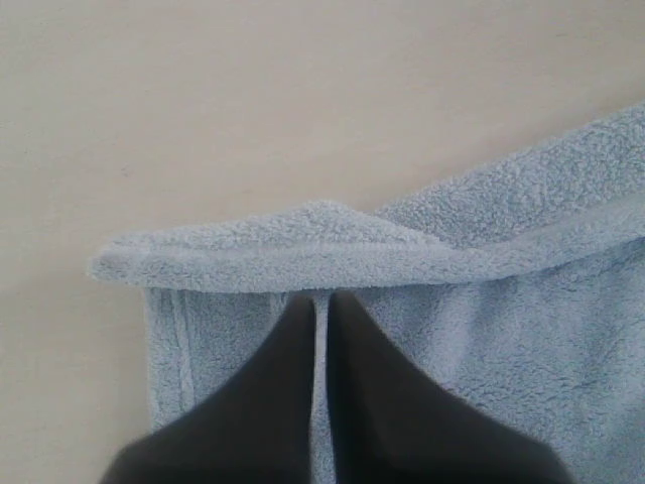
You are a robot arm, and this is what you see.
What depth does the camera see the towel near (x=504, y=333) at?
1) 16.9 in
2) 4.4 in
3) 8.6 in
3
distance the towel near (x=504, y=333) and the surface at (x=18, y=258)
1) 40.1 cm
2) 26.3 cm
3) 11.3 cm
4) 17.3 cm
2
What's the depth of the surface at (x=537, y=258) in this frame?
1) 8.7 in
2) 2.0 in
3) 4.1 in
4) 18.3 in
1
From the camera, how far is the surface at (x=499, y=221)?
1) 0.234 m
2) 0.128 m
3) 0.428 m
1
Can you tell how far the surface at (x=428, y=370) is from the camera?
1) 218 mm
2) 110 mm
1
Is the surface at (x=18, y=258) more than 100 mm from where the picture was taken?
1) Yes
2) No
1
